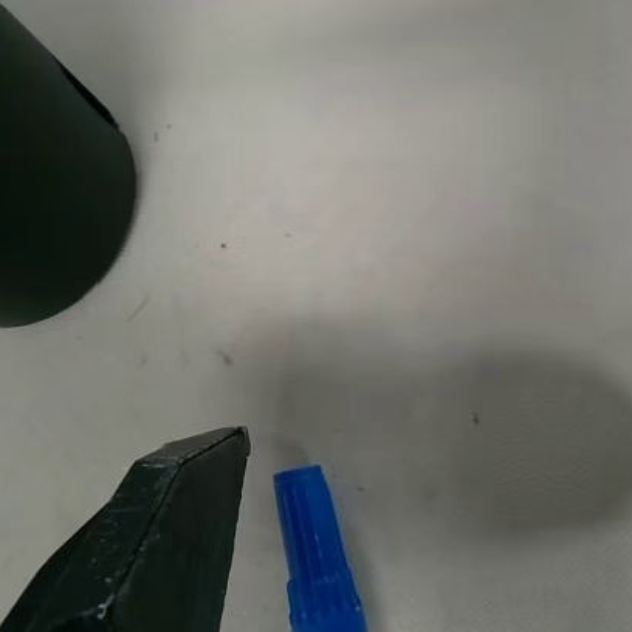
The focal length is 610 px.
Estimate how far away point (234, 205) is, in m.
0.14
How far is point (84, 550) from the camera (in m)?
0.06
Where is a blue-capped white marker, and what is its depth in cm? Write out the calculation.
Pixel: (319, 577)
Edges: (287, 591), (354, 578)
Size in pixels = √((354 - 287)² + (591 - 578)²) = 68 px
Physical size ≈ 1.2 cm
Distance from the camera = focal length · physical size / size in pixels = 610 · 1.2 / 68 = 10.8 cm
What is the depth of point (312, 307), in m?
0.13
